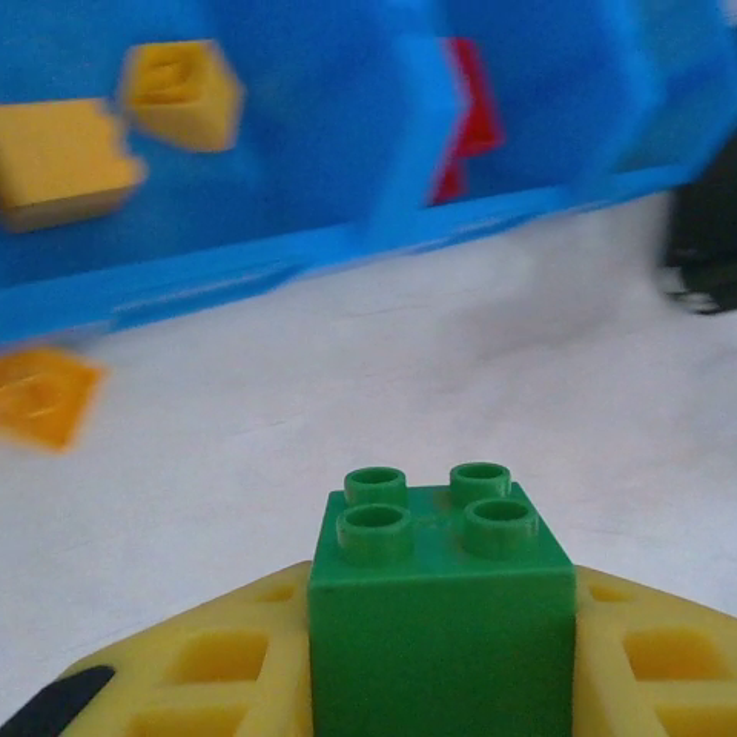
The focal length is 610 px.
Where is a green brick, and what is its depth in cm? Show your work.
Location: (442, 584)
Endpoints: (309, 600), (575, 600)
Size in the image = 575 - 309 = 266 px
Physical size ≈ 3.0 cm
Distance = focal length * physical size / size in the image = 610 * 3.0 / 266 = 6.9 cm
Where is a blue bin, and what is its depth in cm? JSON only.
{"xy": [350, 111], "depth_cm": 23.3}
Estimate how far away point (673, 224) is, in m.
0.506
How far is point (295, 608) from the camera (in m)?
0.075
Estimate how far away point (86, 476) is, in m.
0.219
